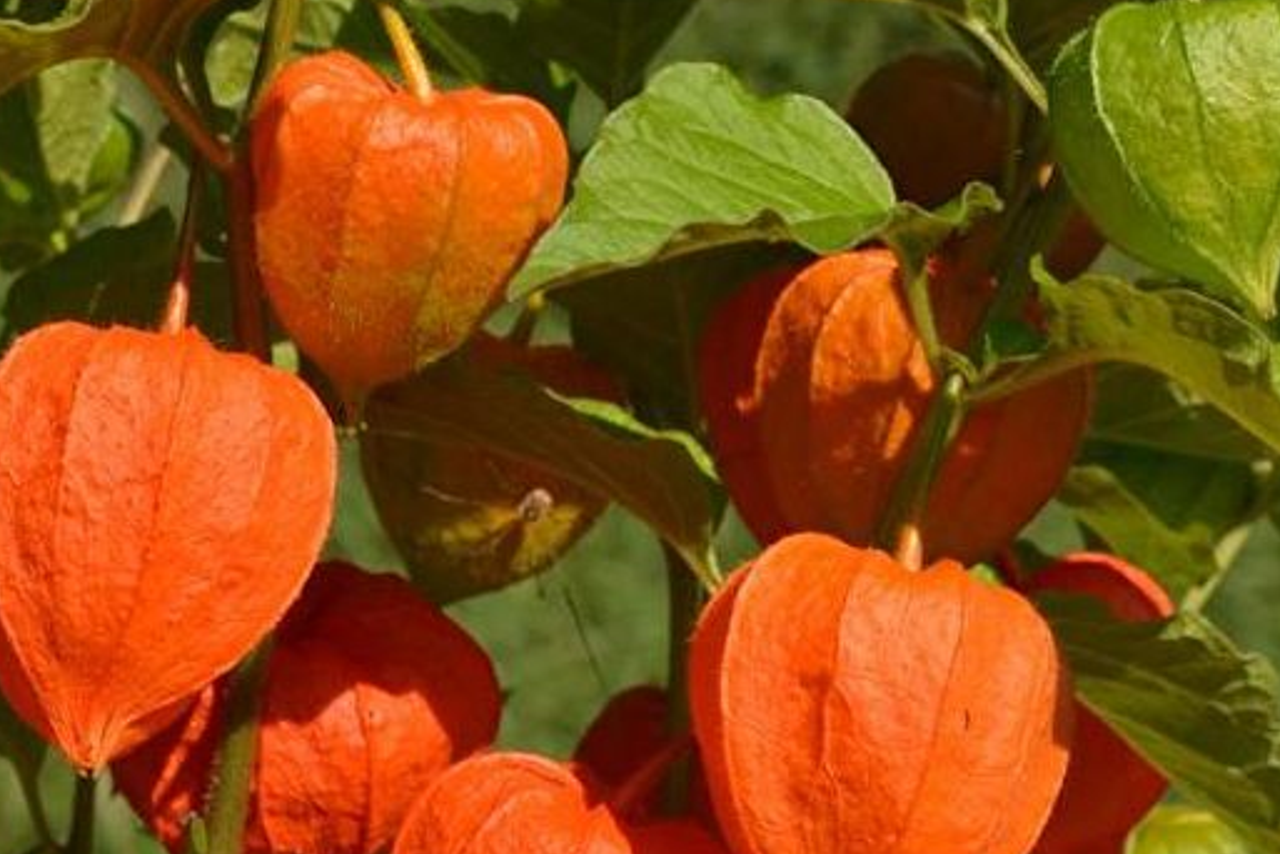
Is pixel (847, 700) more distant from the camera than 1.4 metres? no
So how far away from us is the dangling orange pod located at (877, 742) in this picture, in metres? 0.589 metres
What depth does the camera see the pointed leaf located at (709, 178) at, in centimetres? 59.2 centimetres
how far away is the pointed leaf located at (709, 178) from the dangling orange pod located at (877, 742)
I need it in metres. 0.068 metres
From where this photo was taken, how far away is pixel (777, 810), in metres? 0.595 metres
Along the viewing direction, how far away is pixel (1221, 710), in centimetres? 63.1 centimetres
